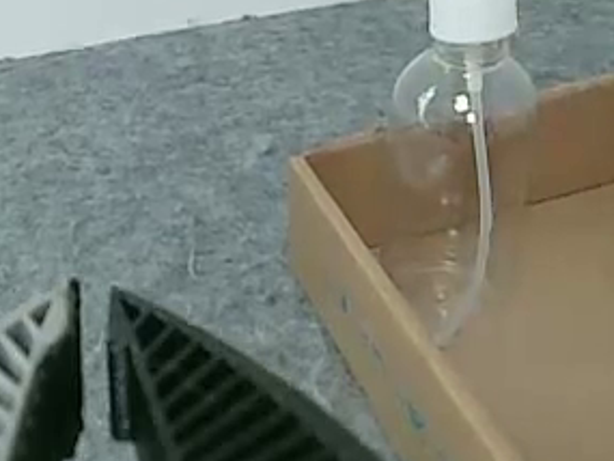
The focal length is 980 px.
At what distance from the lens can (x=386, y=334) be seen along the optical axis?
25.1 centimetres

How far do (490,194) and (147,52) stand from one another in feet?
0.51

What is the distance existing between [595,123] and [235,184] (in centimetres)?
11.8

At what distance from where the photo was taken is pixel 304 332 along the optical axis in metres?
0.30

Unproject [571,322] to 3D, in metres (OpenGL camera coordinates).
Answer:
(0.074, -0.025, -0.295)

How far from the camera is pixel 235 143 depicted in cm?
35.0

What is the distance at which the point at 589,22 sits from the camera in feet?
1.37

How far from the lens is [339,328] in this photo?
0.911 feet

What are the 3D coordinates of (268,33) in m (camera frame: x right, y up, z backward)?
(-0.015, 0.080, -0.397)

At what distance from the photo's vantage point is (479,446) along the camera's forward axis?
0.22 metres

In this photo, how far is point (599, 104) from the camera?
33.0cm

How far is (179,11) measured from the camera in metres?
0.43

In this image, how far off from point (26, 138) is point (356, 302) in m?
0.14

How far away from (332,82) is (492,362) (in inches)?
5.39

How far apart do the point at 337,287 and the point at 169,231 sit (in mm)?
72

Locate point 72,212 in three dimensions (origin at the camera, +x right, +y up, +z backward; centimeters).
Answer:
(-7.7, 0.6, -32.0)

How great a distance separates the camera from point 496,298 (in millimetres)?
300
